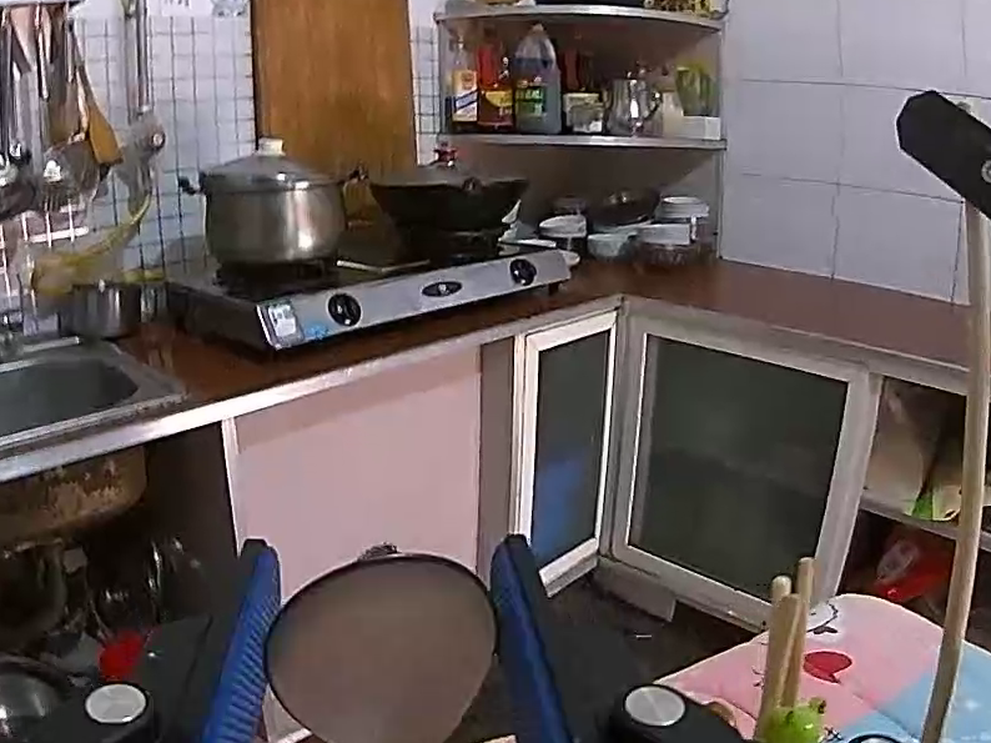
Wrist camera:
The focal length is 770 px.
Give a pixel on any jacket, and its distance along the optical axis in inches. no jacket visible
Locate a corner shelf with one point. column 612, row 141
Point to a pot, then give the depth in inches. column 271, row 202, 47.2 inches
